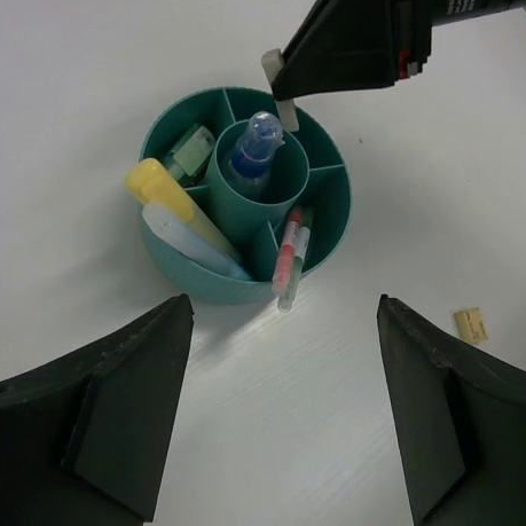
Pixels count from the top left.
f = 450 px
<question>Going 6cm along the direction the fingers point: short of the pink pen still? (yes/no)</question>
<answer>Yes.</answer>
